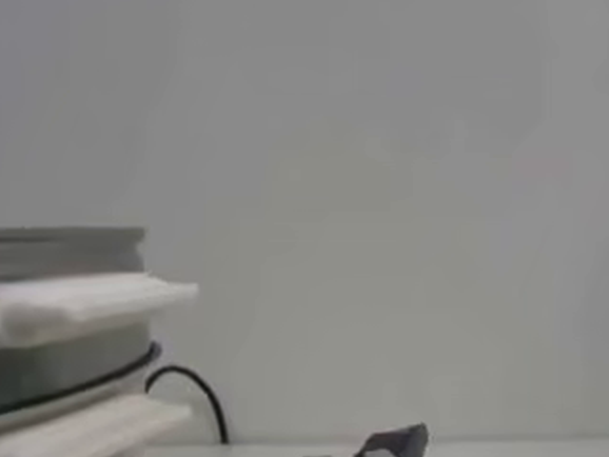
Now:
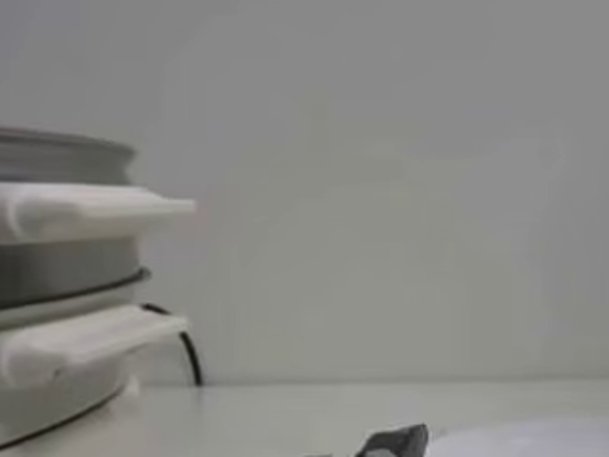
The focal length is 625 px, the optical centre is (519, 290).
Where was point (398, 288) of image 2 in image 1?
[423, 344]
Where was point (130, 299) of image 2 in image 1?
[134, 387]
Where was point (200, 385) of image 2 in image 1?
[225, 443]
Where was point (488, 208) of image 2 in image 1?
[514, 262]
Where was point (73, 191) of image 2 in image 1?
[67, 290]
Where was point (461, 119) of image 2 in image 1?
[486, 172]
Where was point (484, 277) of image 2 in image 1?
[510, 332]
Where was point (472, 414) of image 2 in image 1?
out of view
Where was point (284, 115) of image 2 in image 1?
[309, 171]
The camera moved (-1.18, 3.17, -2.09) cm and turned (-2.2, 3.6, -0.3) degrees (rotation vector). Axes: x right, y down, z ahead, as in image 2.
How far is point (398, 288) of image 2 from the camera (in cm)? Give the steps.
Match in image 1: (423, 344)
Lens distortion: small
With the camera's turn undone = (423, 344) rotated by (2.2, -3.6, 0.3) degrees = (382, 320)
Disparity in y = 320 - 288 = 32 px
Pixels from centre = 320 - 290 = 30 px
Depth = (focal length * move down - pixels from centre * move ahead) / disparity = (625 * 3.17 - 30 * (-2.09)) / 32 = (1981.25 - (-62.7)) / 32 = 2043.95 / 32 = 63.9 cm
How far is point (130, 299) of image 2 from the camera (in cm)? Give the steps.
Match in image 1: (134, 387)
Lens distortion: small
With the camera's turn undone = (134, 387) rotated by (2.2, -3.6, 0.3) degrees = (79, 364)
Disparity in y = 364 - 299 = 65 px
Pixels from centre = 364 - 290 = 74 px
Depth = (focal length * move down - pixels from centre * move ahead) / disparity = (625 * 3.17 - 74 * (-2.09)) / 65 = (1981.25 - (-154.66)) / 65 = 2135.91 / 65 = 32.9 cm
